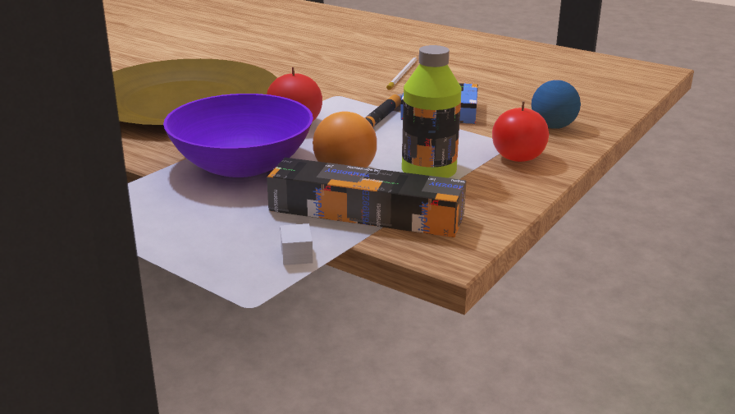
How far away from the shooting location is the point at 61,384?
398 mm

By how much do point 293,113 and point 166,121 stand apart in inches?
5.45

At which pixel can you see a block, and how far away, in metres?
[296,244], 0.726 metres

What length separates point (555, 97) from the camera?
977mm

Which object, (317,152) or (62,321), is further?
(317,152)

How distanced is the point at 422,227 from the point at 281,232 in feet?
0.430

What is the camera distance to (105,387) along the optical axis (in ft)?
1.235

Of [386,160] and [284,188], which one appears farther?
[386,160]

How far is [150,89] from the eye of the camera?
1115mm

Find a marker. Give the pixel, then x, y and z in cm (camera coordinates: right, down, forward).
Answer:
[384, 109], at (2.0, -11.7, 102.8)

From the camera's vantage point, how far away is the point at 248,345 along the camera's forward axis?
201.4cm

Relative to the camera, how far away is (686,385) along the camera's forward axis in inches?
74.55

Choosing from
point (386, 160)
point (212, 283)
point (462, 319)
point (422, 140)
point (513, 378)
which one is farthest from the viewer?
point (462, 319)

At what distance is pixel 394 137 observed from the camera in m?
0.985

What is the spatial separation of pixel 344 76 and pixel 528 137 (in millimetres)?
363

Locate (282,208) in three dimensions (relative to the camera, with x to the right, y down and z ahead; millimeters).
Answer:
(-81, 1, 815)

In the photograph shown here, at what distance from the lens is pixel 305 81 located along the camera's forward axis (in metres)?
0.983

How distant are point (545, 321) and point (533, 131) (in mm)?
1294

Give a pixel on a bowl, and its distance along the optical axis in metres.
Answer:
(239, 130), 0.959 metres

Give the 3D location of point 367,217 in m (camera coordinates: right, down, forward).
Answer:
(0.000, 0.010, 0.793)

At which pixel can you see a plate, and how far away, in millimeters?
(181, 85), 1127 millimeters
